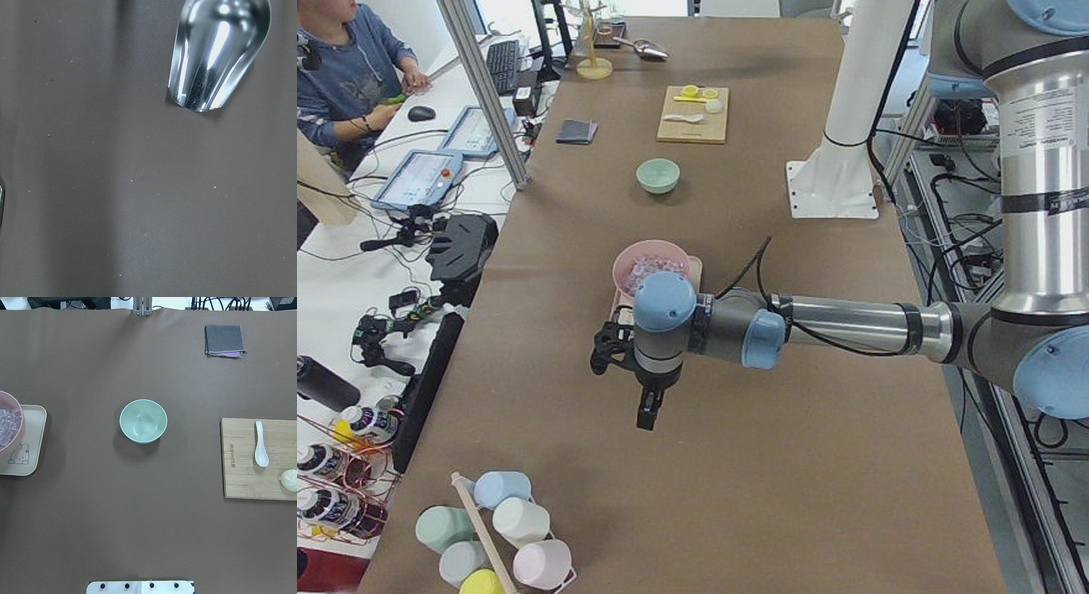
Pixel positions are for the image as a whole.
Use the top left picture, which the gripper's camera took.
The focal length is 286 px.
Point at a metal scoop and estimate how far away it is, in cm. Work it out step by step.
Location: (217, 55)
Edge pixels: (174, 45), (254, 59)
Apparent span = sqrt((254 - 174)**2 + (59 - 45)**2) = 81 px
True span ~ 9.2 cm
Depth = focal length * true span / apparent span = 286 * 9.2 / 81 = 32.5 cm
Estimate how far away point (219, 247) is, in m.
0.35
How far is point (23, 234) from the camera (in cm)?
36.2
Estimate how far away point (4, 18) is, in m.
0.36
